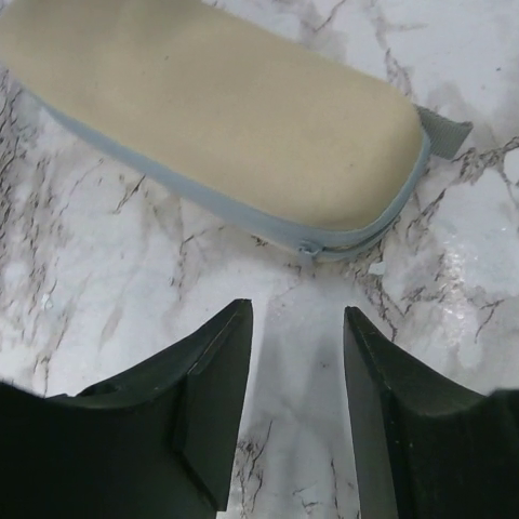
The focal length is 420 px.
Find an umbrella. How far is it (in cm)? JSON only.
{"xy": [212, 119], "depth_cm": 14.5}
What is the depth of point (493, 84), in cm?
20.6
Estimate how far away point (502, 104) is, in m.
0.20
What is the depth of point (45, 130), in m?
0.21
